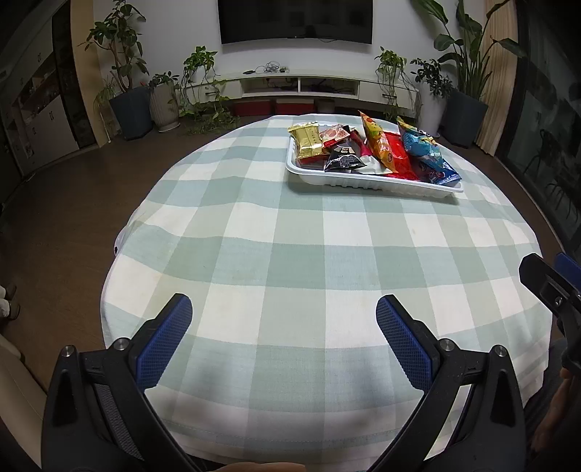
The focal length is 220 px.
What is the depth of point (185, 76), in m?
1.677
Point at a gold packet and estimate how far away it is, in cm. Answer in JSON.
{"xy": [308, 141], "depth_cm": 35.5}
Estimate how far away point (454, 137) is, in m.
1.757
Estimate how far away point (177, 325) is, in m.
0.086
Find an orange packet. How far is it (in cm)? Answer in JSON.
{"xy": [379, 145], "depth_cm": 30.6}
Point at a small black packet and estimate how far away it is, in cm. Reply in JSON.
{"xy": [343, 159], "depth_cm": 30.6}
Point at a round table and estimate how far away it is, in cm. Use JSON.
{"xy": [254, 225], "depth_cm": 27.8}
